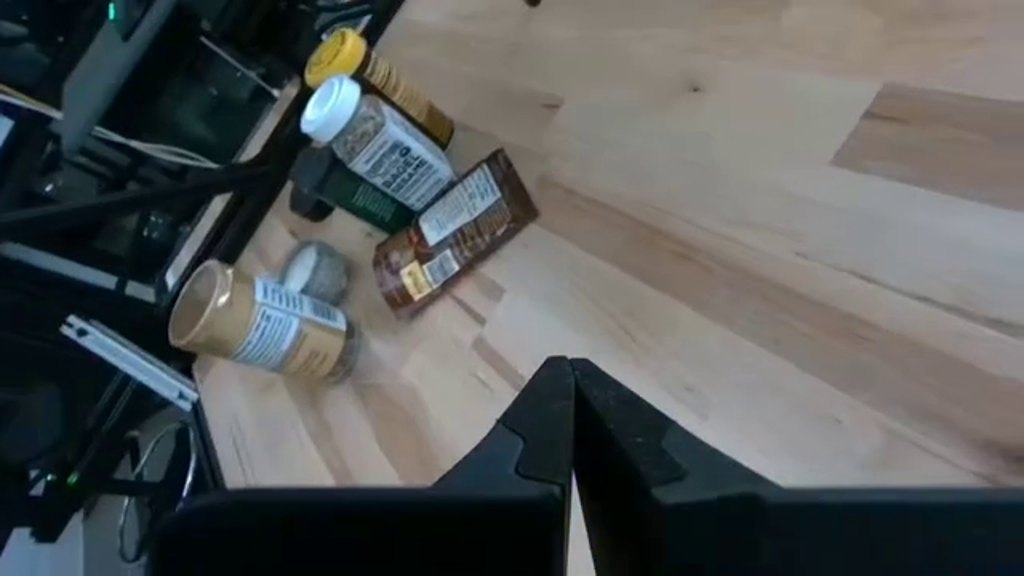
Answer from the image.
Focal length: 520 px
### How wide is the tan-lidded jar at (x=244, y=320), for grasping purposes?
5.4 cm

